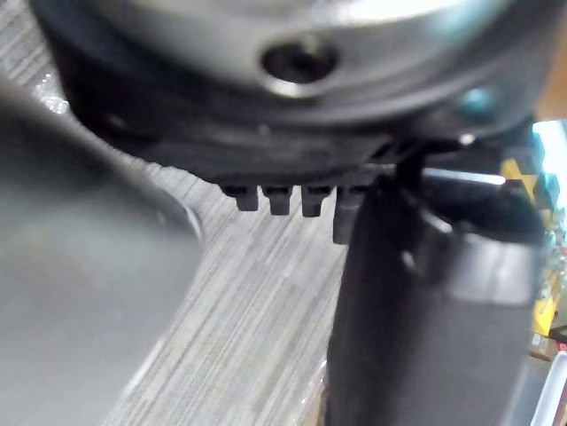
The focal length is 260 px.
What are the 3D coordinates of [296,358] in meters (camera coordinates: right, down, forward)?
(0.003, 0.392, 0.800)

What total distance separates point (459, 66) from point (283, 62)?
0.026 metres

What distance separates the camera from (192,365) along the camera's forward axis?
67.3 centimetres

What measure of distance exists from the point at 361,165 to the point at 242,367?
799mm

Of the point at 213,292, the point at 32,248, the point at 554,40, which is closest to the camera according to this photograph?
the point at 554,40

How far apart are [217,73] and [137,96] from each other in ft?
0.050

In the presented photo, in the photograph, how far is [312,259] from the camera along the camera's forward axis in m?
0.801

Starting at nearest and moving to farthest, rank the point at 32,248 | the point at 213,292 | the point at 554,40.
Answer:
the point at 554,40
the point at 32,248
the point at 213,292

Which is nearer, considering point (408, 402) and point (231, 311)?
point (408, 402)

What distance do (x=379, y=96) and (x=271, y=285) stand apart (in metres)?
0.738

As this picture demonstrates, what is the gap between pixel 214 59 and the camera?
0.041 m

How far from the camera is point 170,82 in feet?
0.142

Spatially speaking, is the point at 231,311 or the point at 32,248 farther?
the point at 231,311

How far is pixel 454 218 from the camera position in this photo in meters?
0.044

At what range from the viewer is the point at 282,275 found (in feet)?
2.503

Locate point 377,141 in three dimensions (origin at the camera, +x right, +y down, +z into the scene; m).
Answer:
(0.015, -0.016, 0.049)

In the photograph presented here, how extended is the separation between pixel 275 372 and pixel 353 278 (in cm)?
82.3

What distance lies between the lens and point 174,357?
652mm

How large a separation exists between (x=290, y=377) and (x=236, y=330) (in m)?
0.235

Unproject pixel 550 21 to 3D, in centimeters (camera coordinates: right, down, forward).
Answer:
(3.8, -3.1, 3.8)

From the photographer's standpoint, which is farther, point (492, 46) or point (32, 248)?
point (32, 248)

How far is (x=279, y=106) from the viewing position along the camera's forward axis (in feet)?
0.146

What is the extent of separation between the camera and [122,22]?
0.129 ft
